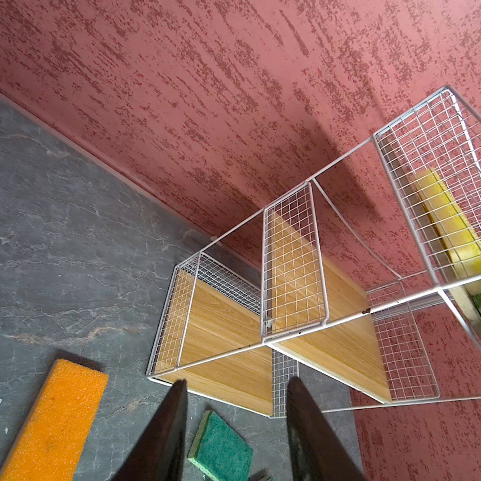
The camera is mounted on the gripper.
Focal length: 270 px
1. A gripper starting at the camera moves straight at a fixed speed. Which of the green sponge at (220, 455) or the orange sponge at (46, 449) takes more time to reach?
the green sponge
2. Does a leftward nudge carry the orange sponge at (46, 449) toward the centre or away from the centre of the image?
away from the centre
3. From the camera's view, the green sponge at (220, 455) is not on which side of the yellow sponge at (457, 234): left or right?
right
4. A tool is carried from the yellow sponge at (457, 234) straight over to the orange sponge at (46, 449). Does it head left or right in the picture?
left
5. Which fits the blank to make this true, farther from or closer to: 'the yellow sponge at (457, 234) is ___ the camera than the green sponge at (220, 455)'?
closer to
